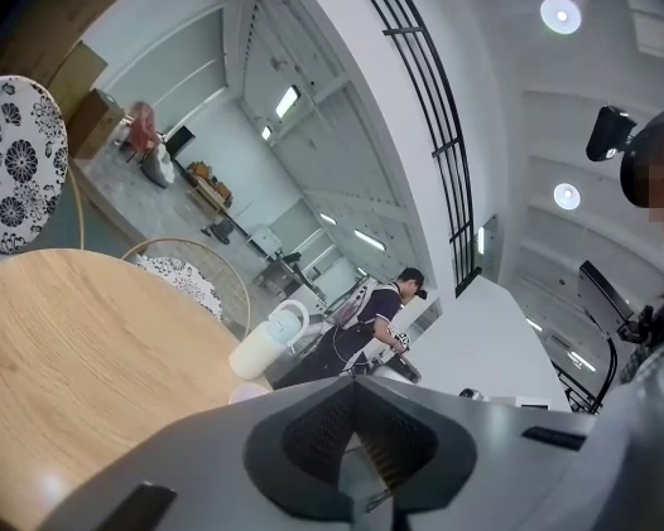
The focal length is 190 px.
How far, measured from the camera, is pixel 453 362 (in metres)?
2.74

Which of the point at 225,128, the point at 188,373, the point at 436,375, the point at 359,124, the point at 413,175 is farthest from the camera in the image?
the point at 225,128

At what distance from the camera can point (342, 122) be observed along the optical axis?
2.35 meters

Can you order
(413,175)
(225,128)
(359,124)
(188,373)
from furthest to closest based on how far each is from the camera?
(225,128), (359,124), (413,175), (188,373)

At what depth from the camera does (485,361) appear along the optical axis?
2482mm

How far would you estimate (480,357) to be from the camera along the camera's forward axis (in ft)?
8.40

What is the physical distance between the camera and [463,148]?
2079mm

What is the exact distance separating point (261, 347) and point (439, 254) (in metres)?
2.80

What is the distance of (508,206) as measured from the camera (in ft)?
9.53

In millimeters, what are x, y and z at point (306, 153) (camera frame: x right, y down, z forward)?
(-624, -2568, 4094)

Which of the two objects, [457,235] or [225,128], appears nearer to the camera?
[457,235]

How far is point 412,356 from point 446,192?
2892 millimetres

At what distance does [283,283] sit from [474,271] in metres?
4.35

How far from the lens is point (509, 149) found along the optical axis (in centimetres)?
224.5

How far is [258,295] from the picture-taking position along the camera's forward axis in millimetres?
3586

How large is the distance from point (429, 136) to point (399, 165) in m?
0.69

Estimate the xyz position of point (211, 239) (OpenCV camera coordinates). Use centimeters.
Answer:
(-242.6, -56.2, 358.4)

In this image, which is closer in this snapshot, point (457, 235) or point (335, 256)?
point (457, 235)

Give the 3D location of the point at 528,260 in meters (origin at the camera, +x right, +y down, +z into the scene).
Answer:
(5.563, -0.285, 3.840)

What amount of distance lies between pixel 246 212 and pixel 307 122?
3.59 meters

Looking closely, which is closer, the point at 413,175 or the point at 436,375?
the point at 413,175

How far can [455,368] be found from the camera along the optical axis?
8.752ft

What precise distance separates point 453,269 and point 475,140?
7.381 ft
